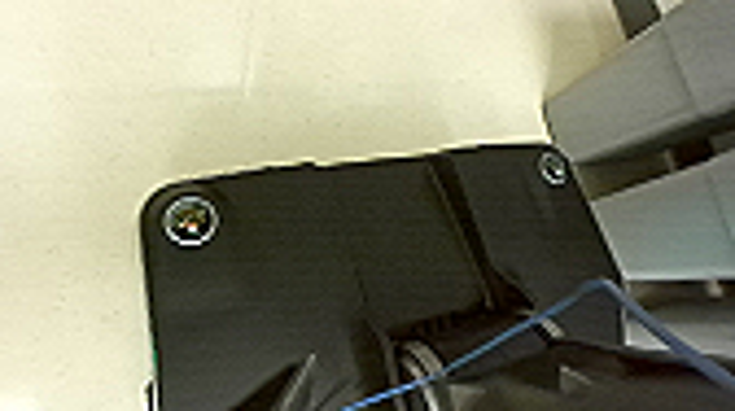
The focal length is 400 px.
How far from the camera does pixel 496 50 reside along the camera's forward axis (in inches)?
42.21

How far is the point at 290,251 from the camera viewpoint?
462 millimetres

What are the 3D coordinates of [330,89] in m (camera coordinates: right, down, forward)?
(-0.080, -0.253, 0.863)

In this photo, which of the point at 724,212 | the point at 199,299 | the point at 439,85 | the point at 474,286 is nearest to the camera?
the point at 199,299

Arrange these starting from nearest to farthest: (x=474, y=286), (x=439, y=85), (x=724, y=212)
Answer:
(x=474, y=286), (x=724, y=212), (x=439, y=85)

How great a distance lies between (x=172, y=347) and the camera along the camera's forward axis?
404 mm

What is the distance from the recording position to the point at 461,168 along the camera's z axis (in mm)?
578

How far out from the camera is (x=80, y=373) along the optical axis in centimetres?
60.6

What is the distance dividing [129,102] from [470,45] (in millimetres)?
806

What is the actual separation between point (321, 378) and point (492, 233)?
29.7 cm

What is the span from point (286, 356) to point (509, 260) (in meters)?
0.320

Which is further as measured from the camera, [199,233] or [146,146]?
[146,146]

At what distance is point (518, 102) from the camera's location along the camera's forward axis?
1.057m

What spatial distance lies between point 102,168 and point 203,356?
0.450 meters

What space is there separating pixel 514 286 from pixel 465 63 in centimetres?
68.6

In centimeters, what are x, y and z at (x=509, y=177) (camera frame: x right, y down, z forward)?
(21.5, -4.3, 60.0)

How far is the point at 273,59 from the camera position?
834 mm

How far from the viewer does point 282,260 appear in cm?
45.6

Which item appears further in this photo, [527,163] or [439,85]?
[439,85]

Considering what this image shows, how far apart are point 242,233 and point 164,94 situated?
443mm

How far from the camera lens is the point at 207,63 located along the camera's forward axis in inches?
30.85

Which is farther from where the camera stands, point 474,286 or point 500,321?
point 474,286

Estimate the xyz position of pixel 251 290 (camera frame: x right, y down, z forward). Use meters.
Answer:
(-0.128, 0.094, 0.438)
